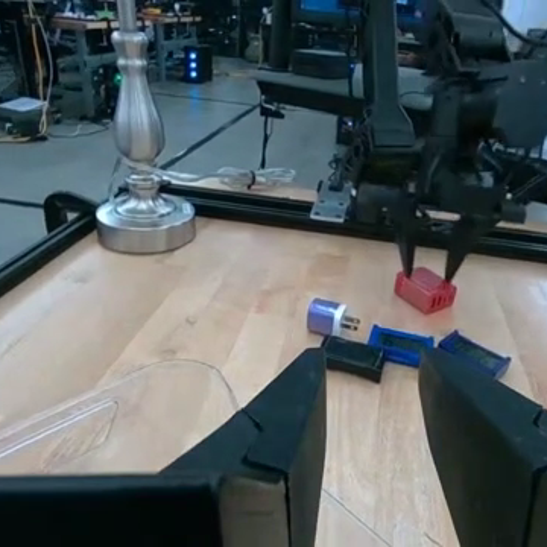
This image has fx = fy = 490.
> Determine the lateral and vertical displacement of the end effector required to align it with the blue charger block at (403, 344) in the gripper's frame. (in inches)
2.5 right, 6.5 down
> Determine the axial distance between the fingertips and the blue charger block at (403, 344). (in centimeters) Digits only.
33.0
